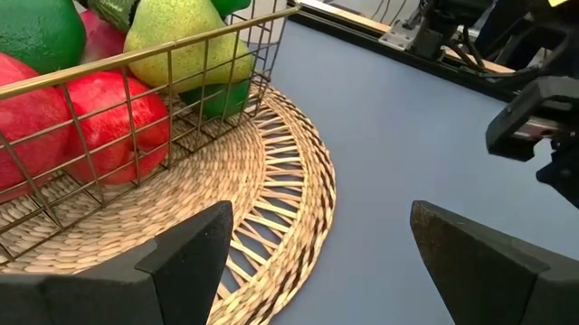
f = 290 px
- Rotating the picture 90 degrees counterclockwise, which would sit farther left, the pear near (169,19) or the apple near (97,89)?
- the pear
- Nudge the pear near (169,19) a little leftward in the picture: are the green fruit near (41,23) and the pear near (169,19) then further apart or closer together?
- closer together
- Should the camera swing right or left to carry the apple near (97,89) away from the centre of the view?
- right
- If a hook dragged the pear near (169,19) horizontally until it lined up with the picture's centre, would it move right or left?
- right
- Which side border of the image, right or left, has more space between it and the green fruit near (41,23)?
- right
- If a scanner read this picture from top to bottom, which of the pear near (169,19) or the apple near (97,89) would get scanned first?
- the pear
